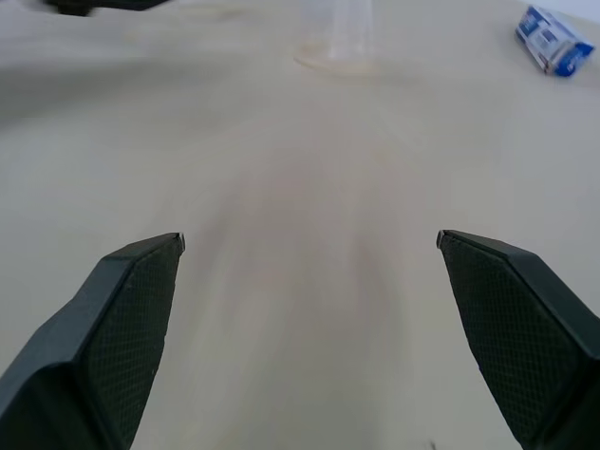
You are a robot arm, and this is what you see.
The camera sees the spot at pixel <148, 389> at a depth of 7.5 centimeters.
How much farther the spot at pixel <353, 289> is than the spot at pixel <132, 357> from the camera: 10.9 centimeters.
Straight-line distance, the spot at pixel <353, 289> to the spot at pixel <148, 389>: 11.7 centimeters.
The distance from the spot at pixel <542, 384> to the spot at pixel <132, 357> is 7.2 centimeters.
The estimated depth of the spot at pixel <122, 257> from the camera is 7.3 centimeters.
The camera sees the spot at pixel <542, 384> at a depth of 6.3 centimeters.
